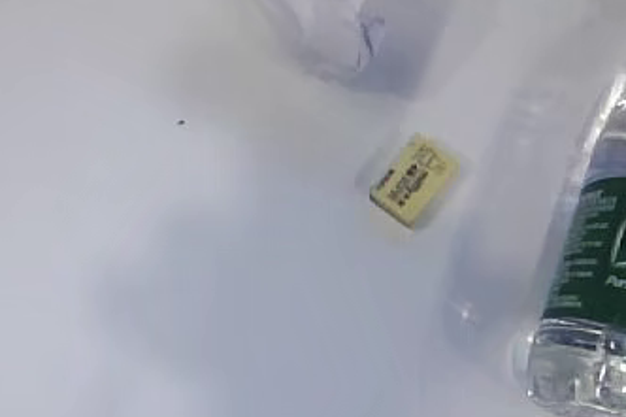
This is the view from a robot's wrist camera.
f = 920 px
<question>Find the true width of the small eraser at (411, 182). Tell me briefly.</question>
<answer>Somewhere near 0.9 in.</answer>
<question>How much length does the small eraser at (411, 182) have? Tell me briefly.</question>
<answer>Roughly 1.3 in at its longest.</answer>
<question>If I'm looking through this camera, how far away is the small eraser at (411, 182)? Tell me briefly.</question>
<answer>Roughly 14.6 in from the viewpoint.</answer>
